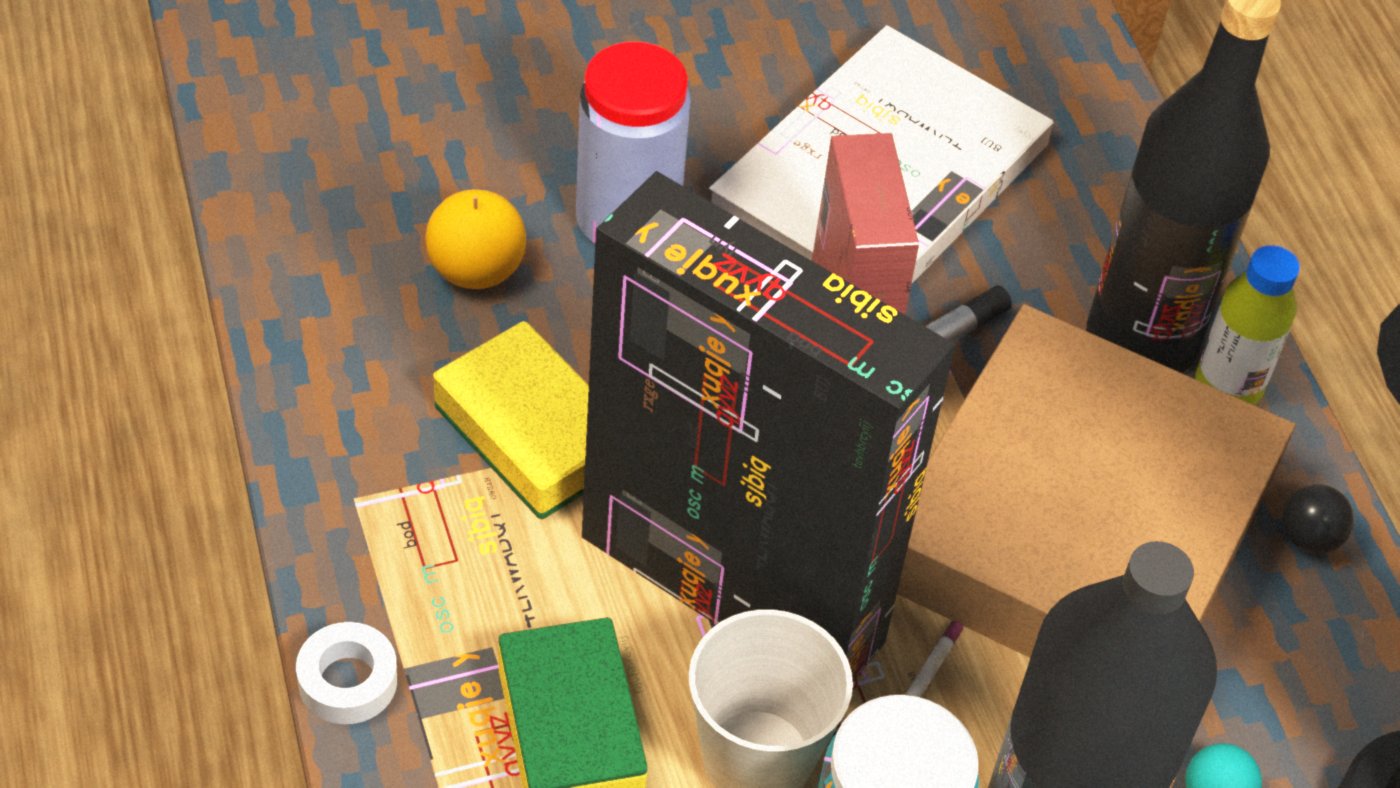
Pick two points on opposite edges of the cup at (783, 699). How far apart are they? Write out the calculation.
True span ≈ 8.9 cm
Edge pixels: (692, 699), (850, 699)
Apparent span = 850 - 692 = 158 px
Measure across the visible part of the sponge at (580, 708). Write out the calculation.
True span ≈ 6.9 cm
Edge pixels: (510, 723), (630, 699)
Apparent span = sqrt((630 - 510)^2 + (723 - 699)^2) = 122 px
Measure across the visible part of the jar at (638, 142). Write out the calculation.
True span ≈ 6.9 cm
Edge pixels: (578, 140), (686, 144)
Apparent span = sqrt((686 - 578)^2 + (144 - 140)^2) = 108 px
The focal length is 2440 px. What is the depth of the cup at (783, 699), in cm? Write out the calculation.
Distance = focal length * true span / apparent span = 2440 * 8.9 / 158 = 137.4 cm
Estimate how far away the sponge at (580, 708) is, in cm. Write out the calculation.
Distance = focal length * true span / apparent span = 2440 * 6.9 / 122 = 138.0 cm
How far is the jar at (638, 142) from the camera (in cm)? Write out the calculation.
Distance = focal length * true span / apparent span = 2440 * 6.9 / 108 = 155.9 cm
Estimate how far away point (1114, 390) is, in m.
1.51
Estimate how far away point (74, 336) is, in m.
2.37
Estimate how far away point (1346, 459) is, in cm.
156.0
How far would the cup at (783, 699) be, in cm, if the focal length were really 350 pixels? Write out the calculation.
Distance = focal length * true span / apparent span = 350 * 8.9 / 158 = 19.7 cm
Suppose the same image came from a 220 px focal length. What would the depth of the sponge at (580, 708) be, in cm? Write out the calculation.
Distance = focal length * true span / apparent span = 220 * 6.9 / 122 = 12.4 cm
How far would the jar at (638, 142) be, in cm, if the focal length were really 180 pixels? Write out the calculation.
Distance = focal length * true span / apparent span = 180 * 6.9 / 108 = 11.5 cm
